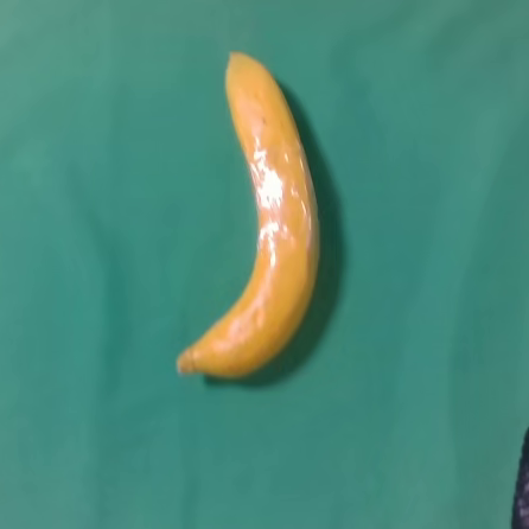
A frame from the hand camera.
Operator: How far past the fingertips, in the pointing direction, is the banana seen at [257, 326] (cm)? Round it.
Robot: 23 centimeters
Operator: Is the banana seen at [257, 326] to your left, gripper-wise?
Robot: No
